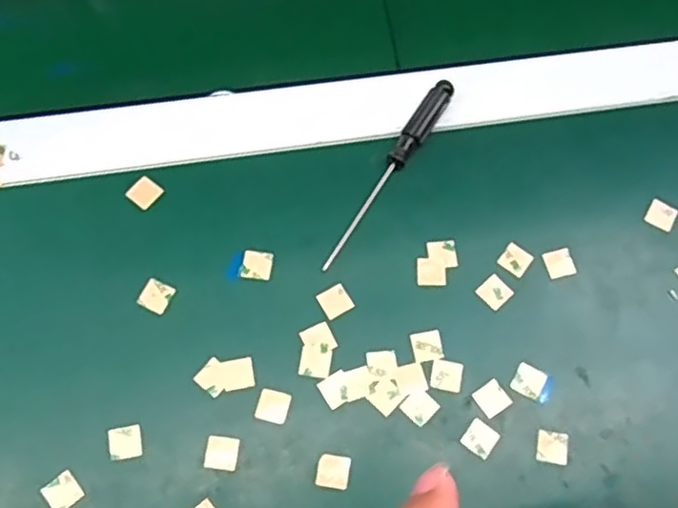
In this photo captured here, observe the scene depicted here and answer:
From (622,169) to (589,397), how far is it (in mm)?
137

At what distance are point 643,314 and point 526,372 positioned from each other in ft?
0.241

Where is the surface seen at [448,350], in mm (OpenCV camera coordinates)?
(58, 51, 349)

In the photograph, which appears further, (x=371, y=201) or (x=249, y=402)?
(x=371, y=201)

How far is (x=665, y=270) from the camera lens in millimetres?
370

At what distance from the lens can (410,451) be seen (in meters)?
0.329

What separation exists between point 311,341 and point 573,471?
0.488 ft

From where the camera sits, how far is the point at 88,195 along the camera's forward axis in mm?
375

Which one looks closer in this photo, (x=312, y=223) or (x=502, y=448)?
(x=502, y=448)

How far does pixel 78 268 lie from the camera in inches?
14.21

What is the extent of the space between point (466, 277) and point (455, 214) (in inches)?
1.47

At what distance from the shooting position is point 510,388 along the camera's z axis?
34.3 centimetres

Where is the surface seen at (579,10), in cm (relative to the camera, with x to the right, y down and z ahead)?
(28.5, -28.8, 79.6)

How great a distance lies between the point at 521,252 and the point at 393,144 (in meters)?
0.095

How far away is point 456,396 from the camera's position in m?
0.340

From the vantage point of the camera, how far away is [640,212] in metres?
0.380

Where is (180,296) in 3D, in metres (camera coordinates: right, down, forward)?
(-0.085, 0.023, 0.356)

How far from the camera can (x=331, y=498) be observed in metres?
0.321

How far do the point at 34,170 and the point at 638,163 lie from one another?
13.65 inches

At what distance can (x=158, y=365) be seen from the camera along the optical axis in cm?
34.3

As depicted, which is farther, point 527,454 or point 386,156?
point 386,156
